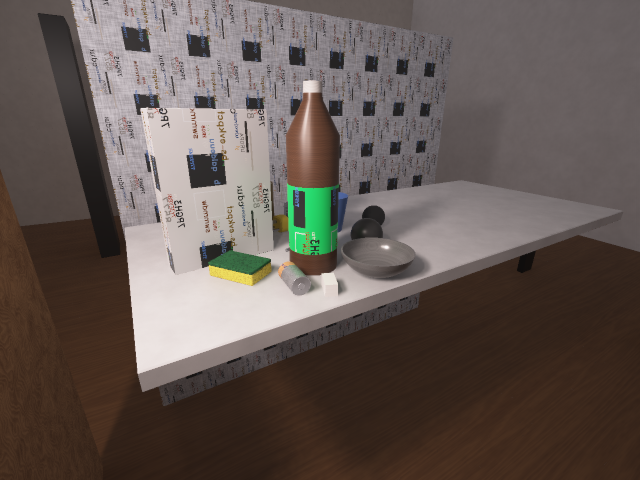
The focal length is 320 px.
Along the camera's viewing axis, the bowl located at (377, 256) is 62.3 centimeters out.
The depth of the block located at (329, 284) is 49.6 centimeters.
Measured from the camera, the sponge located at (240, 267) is 53.6 centimeters away.
